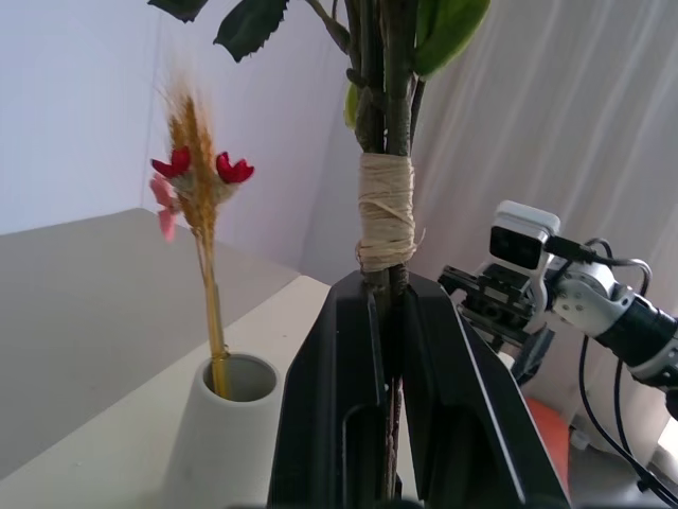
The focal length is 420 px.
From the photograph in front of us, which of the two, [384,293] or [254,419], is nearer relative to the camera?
[384,293]

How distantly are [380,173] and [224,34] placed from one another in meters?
0.080

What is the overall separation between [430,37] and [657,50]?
1.392m

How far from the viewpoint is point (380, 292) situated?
0.084 meters

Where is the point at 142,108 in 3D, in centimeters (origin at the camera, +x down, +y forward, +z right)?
(-27.8, 77.4, -36.7)

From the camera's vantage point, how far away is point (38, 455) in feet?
1.097

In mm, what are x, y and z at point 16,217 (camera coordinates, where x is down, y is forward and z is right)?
(-60, 629, -493)

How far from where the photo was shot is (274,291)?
71.2 centimetres

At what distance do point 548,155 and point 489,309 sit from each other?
109.9cm

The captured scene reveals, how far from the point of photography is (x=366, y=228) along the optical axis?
0.082 metres

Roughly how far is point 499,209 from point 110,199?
71.7cm

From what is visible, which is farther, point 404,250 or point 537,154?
point 537,154

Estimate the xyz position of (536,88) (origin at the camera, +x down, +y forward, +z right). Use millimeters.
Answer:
(-499, 1220, 587)

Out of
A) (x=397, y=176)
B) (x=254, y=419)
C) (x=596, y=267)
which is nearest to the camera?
(x=397, y=176)

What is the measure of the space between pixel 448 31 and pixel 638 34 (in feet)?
4.550

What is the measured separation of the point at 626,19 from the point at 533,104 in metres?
0.292

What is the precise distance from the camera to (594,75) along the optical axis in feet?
3.779

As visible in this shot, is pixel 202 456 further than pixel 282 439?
Yes

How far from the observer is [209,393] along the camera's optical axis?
25.9cm

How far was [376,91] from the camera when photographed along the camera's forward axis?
0.260ft

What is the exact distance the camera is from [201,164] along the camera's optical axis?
10.17 inches

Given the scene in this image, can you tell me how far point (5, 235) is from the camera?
64.5 centimetres

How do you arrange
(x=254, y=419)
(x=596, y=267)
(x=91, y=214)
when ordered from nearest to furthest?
(x=254, y=419) → (x=596, y=267) → (x=91, y=214)
